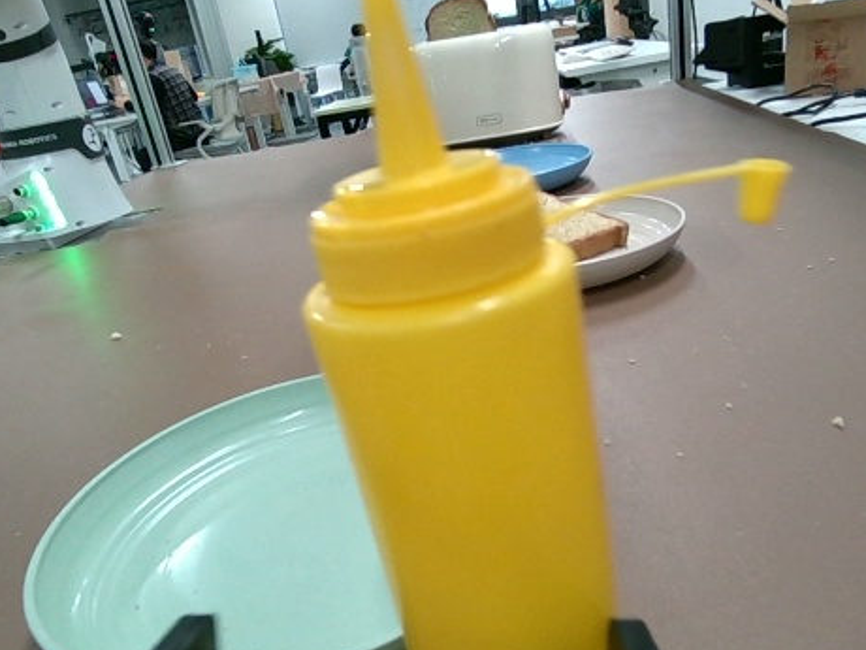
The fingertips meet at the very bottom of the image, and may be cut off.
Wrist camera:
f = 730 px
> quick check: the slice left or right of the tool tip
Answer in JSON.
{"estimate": "right"}
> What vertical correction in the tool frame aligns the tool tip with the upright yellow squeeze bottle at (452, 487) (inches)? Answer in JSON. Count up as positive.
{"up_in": 1.8}
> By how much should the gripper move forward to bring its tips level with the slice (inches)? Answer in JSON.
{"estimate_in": 15.4}
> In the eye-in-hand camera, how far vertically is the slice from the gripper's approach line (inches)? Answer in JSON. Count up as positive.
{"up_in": 4.7}
